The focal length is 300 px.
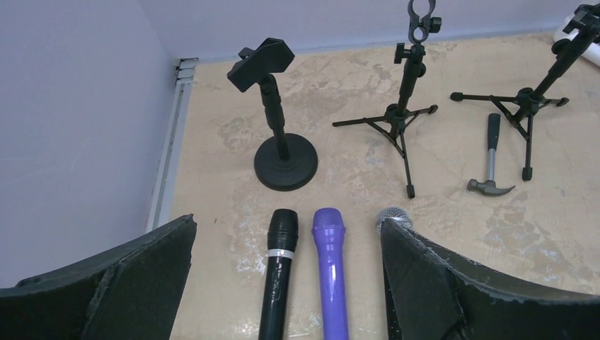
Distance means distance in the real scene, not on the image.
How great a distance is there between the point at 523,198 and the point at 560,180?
73mm

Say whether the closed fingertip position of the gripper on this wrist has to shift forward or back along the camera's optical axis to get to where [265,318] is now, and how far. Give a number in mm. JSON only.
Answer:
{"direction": "forward", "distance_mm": 239}

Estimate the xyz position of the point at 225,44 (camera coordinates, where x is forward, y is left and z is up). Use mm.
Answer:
(673, 177, 285)

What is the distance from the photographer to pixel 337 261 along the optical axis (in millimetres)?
411

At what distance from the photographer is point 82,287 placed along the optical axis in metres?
0.070

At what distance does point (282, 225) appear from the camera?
0.434m

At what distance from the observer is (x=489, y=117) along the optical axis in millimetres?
537

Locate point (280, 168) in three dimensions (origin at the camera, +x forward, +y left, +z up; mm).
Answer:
(507, 40, 7)

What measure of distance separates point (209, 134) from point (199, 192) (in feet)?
0.392

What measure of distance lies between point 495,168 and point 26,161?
25.51 inches

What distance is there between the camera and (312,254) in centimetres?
45.0

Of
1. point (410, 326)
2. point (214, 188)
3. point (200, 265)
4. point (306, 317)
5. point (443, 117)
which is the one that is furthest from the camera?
point (443, 117)

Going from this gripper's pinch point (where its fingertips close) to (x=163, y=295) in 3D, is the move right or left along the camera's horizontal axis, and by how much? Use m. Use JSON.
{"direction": "left", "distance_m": 0.044}

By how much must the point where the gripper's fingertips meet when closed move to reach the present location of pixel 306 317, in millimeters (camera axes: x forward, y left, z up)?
(261, -11, -171)

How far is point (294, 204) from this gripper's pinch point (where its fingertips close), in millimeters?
345

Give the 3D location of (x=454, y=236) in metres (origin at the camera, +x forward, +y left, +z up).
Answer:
(0.448, -0.222, -0.095)

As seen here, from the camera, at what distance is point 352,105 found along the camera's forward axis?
584 mm

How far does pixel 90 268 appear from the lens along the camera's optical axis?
82 millimetres

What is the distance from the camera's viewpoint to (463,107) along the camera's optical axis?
562 mm

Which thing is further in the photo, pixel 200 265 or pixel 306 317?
pixel 200 265

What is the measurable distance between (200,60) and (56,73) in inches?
13.52

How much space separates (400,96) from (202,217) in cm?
35.9

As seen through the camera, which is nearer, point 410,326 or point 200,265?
point 410,326

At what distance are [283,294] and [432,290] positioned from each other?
34.3 cm

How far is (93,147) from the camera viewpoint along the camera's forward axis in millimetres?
440

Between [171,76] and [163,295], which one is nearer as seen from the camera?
[163,295]

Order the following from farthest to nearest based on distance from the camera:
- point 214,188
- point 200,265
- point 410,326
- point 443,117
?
1. point 443,117
2. point 214,188
3. point 200,265
4. point 410,326
